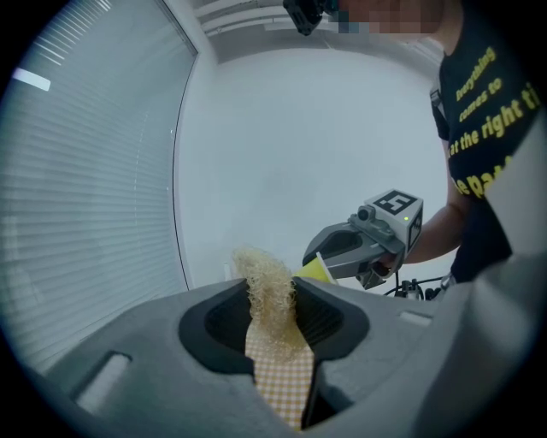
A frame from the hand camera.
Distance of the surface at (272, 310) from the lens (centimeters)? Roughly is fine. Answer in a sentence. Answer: From where the picture was taken, the surface at (272, 310) is about 9 centimeters away.
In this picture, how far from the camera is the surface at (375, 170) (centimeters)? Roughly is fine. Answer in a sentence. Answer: The surface at (375, 170) has a depth from the camera of 62 centimeters.
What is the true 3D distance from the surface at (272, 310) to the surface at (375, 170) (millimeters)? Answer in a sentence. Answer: The segment joining the surface at (272, 310) and the surface at (375, 170) has a length of 877 millimeters.
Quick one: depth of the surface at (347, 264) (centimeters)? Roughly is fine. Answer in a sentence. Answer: From the viewpoint of this photo, the surface at (347, 264) is 14 centimeters away.
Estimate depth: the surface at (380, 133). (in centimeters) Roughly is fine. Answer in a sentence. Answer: From the viewpoint of this photo, the surface at (380, 133) is 60 centimeters away.
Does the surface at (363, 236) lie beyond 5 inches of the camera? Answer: Yes.
